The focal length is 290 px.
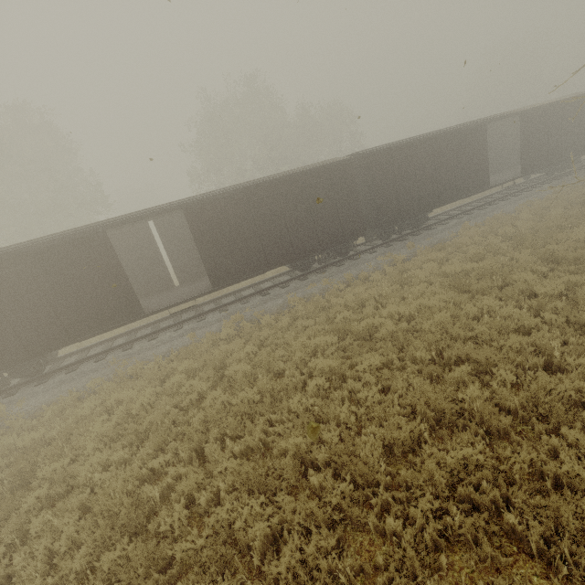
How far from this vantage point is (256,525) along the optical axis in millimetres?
4262

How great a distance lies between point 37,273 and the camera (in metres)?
9.99

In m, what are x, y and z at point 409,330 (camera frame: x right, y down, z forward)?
(3.35, 1.09, 8.41)

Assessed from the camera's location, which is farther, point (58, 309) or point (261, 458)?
point (58, 309)

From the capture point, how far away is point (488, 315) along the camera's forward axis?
7664 mm

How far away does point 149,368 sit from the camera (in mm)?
9820

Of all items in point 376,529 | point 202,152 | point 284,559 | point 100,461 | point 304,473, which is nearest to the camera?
point 284,559

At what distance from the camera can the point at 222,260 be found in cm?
1221

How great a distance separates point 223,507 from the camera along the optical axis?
463 cm

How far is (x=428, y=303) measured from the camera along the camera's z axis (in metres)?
9.03

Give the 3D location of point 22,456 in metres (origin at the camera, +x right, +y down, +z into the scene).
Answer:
(-6.55, 3.98, 7.09)

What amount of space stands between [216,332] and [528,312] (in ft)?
31.8

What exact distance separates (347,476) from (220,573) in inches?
88.7

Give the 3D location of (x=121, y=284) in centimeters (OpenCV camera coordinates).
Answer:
(-644, -29, 1098)

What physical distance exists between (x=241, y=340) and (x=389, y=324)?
16.1ft

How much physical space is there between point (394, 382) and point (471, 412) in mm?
1558

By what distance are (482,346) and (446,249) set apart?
8.14 m

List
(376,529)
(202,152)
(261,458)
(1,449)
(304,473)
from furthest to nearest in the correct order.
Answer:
(202,152) → (1,449) → (261,458) → (304,473) → (376,529)

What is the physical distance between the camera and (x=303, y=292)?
13.2m

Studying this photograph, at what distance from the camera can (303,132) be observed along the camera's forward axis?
107ft

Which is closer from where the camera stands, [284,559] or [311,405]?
[284,559]
